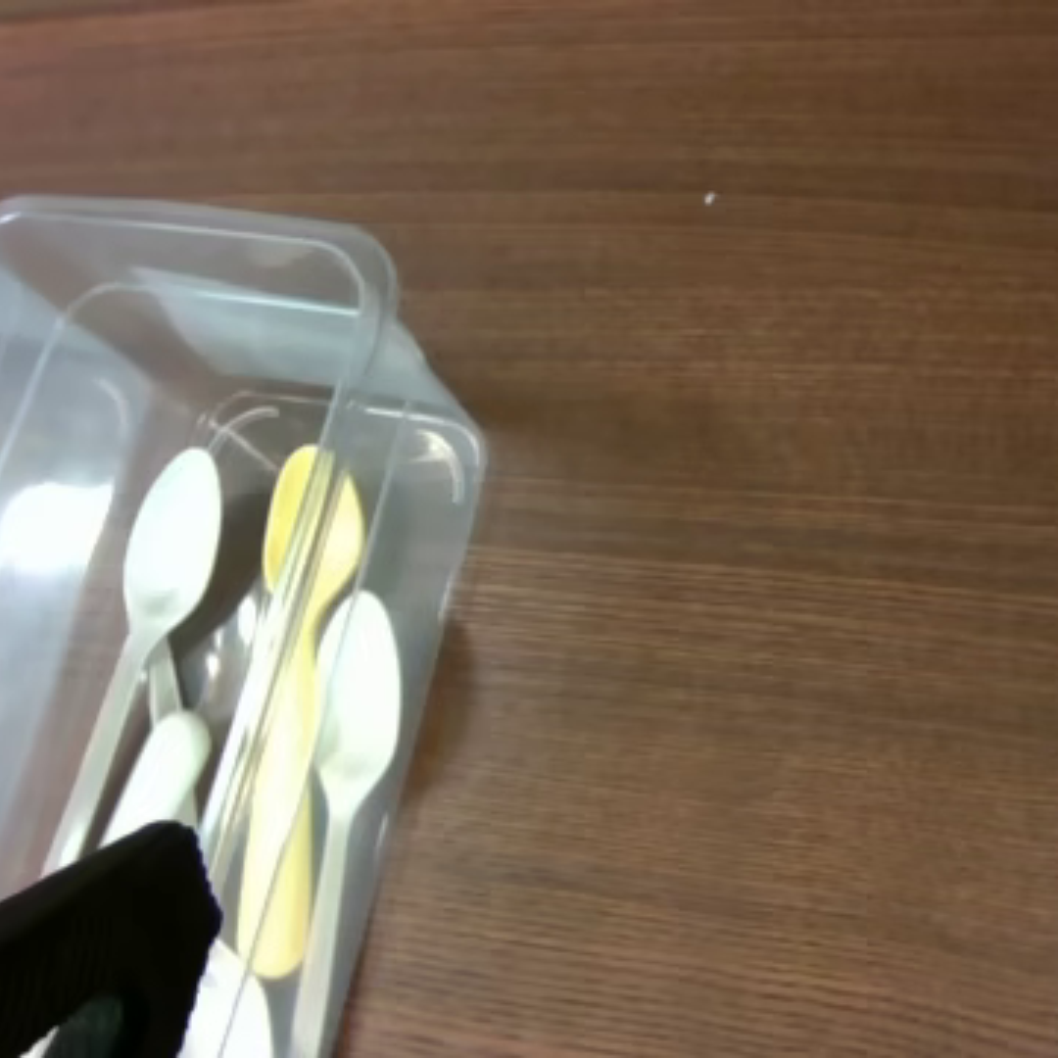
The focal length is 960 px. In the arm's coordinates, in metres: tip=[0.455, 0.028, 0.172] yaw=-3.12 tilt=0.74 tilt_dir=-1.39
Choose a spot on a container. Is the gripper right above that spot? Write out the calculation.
Container: at (113, 333)
Going straight down, the gripper lands at: (766, 838)
Error right in the picture ≈ -0.198 m
Error up in the picture ≈ 0.150 m
Picture right, in the arm's axes = (cos(yaw), sin(yaw)) = (cos(-3.12), sin(-3.12)) = (-1.000, -0.022)
Picture up, in the arm's axes = (-sin(yaw), cos(yaw)) = (0.022, -1.000)
Move = error right × picture right + error up × picture up = -0.198 × (-1.000, -0.022) + 0.150 × (0.022, -1.000) = (0.201, -0.146) m
Target = tip + move = (0.455, 0.028) + (0.201, -0.146) = (0.656, -0.118) m
Length of the move = √(0.201² + (-0.146)²) = 0.248 m
Lined up (within 0.02 m)? 0.248 ≥ 0.02, so no
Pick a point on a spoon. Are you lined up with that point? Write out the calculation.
Spoon: at (362, 709)
Going straight down, the gripper lands at: (766, 838)
Error right in the picture ≈ -0.116 m
Error up in the picture ≈ 0.036 m
Picture right, in the arm's axes = (cos(yaw), sin(yaw)) = (cos(-3.12), sin(-3.12)) = (-1.000, -0.022)
Picture up, in the arm's axes = (-sin(yaw), cos(yaw)) = (0.022, -1.000)
Move = error right × picture right + error up × picture up = -0.116 × (-1.000, -0.022) + 0.036 × (0.022, -1.000) = (0.117, -0.033) m
Target = tip + move = (0.455, 0.028) + (0.117, -0.033) = (0.572, -0.005) m
Length of the move = √(0.117² + (-0.033)²) = 0.122 m
Lined up (within 0.02 m)? 0.122 ≥ 0.02, so no
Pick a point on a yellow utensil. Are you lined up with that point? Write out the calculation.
Yellow utensil: at (271, 915)
Going straight down, the gripper lands at: (766, 838)
Error right in the picture ≈ -0.143 m
Error up in the picture ≈ -0.022 m
Picture right, in the arm's axes = (cos(yaw), sin(yaw)) = (cos(-3.12), sin(-3.12)) = (-1.000, -0.022)
Picture up, in the arm's axes = (-sin(yaw), cos(yaw)) = (0.022, -1.000)
Move = error right × picture right + error up × picture up = -0.143 × (-1.000, -0.022) + (-0.022) × (0.022, -1.000) = (0.143, 0.025) m
Target = tip + move = (0.455, 0.028) + (0.143, 0.025) = (0.598, 0.053) m
Length of the move = √(0.143² + 0.025²) = 0.145 m
Lined up (within 0.02 m)? 0.145 ≥ 0.02, so no
